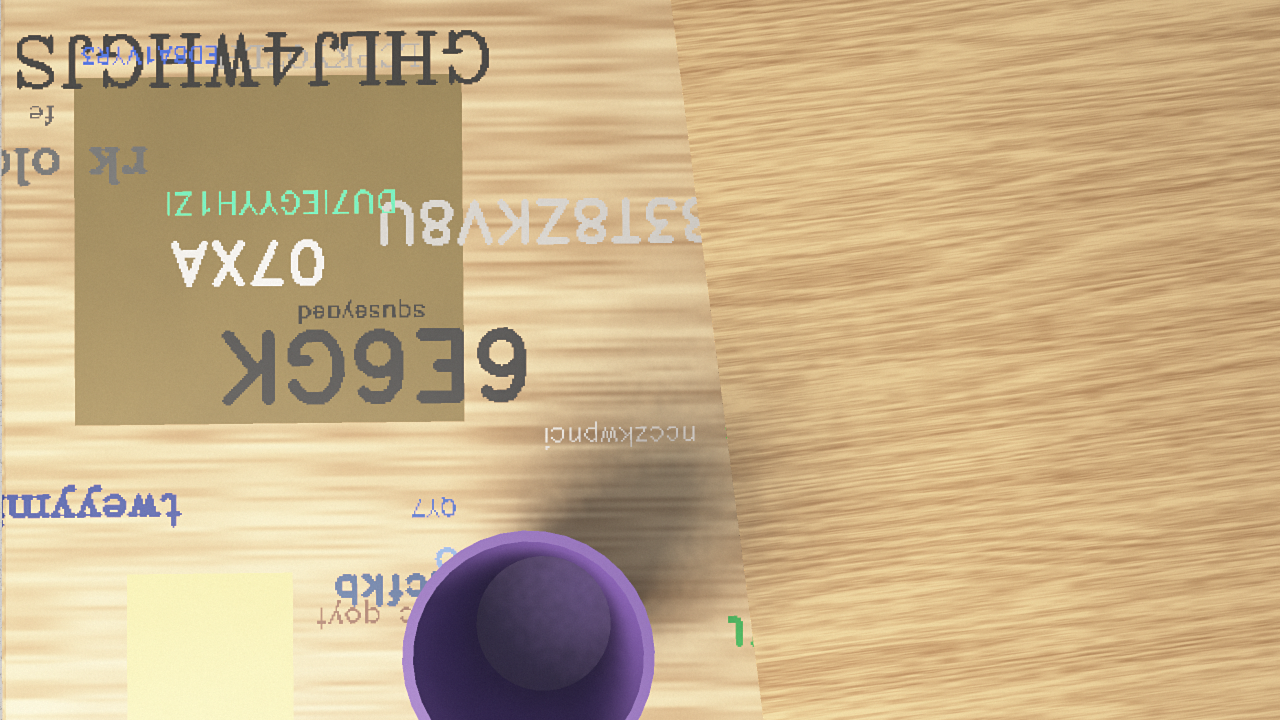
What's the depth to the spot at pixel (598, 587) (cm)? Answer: 55.3 cm
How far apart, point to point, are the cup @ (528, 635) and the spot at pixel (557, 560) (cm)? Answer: 2.5 cm
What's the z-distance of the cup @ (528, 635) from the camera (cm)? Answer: 55.2 cm
